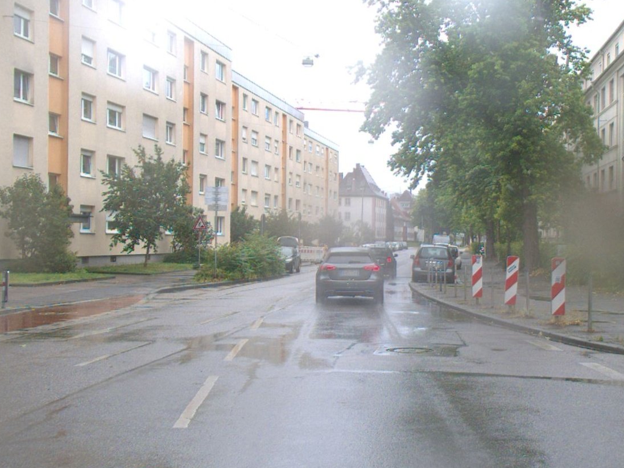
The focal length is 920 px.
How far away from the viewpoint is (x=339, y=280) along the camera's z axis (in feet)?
75.2

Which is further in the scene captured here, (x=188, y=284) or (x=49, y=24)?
(x=49, y=24)

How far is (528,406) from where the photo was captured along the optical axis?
53.8 feet

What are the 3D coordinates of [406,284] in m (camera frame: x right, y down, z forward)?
(2.38, 1.21, 22.83)

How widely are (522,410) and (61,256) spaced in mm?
27712

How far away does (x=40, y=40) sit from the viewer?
142 ft

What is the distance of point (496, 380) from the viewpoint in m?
19.5

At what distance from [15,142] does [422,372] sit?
1012 inches

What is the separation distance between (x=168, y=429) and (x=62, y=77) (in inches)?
1634

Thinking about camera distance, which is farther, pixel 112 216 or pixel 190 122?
pixel 190 122

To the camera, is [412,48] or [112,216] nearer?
[412,48]

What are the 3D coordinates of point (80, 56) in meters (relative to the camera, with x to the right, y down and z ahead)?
(-11.79, -8.65, 47.70)

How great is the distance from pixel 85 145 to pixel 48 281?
1562cm

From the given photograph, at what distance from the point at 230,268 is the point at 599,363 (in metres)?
26.1

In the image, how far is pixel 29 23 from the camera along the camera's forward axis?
1689 inches

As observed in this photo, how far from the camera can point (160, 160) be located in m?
48.0

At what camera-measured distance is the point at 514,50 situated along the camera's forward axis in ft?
128

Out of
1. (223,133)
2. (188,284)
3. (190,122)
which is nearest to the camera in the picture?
(188,284)

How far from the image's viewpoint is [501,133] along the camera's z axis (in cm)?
3896

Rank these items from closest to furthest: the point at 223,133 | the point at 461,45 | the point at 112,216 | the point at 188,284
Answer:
the point at 188,284 < the point at 461,45 < the point at 112,216 < the point at 223,133

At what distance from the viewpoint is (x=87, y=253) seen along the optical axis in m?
48.2

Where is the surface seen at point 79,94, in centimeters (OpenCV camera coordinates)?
(-1175, -677, 4738)

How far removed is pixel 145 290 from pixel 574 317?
1921 centimetres
